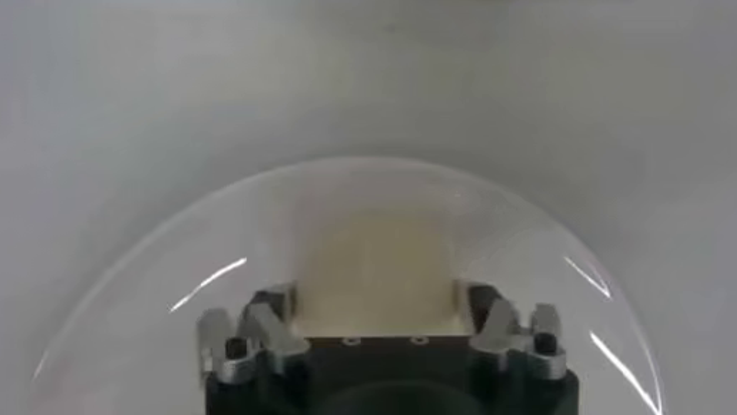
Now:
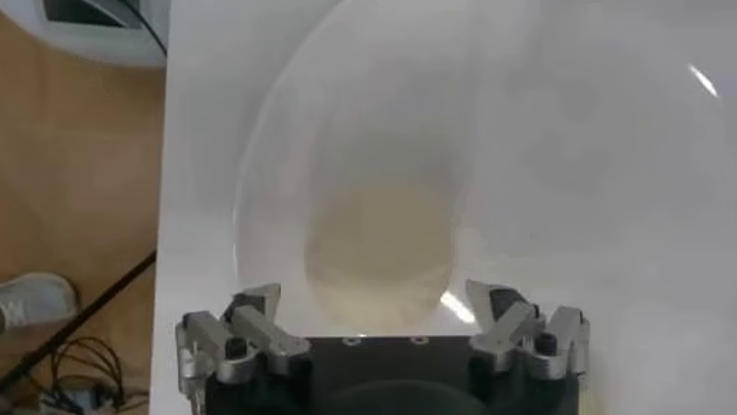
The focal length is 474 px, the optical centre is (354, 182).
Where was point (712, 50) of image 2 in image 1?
[515, 264]
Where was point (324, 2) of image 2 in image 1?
[114, 236]
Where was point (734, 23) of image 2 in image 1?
[529, 240]
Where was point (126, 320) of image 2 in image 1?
out of view
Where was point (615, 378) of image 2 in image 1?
out of view
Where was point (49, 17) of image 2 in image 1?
out of view
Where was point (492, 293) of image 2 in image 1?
on the gripper
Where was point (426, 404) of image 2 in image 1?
on the gripper
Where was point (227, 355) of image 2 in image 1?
on the gripper
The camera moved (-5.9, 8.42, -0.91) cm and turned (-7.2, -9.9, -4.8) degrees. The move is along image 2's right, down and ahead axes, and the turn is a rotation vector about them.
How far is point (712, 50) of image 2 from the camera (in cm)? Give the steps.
Match in image 1: (515, 264)
Lens distortion: small
Corrected for the turn = (515, 264) rotated by (7.2, 9.9, 4.8) degrees = (604, 225)
Disparity in y = 225 - 50 = 175 px
Pixels from centre = 225 - 182 = 43 px
Depth = (focal length × move down - pixels from centre × move ahead) / disparity = (474 × 8.42 - 43 × (-0.91)) / 175 = (3991.08 - (-39.13)) / 175 = 4030.21 / 175 = 23.0 cm
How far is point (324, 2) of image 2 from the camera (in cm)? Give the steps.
Match in image 1: (114, 236)
Lens distortion: small
Corrected for the turn = (114, 236) rotated by (7.2, 9.9, 4.8) degrees = (209, 159)
Disparity in y = 159 - 2 = 157 px
Pixels from centre = 159 - 182 = -23 px
Depth = (focal length × move down - pixels from centre × move ahead) / disparity = (474 × 8.42 - (-23) × (-0.91)) / 157 = (3991.08 - 20.93) / 157 = 3970.15 / 157 = 25.3 cm
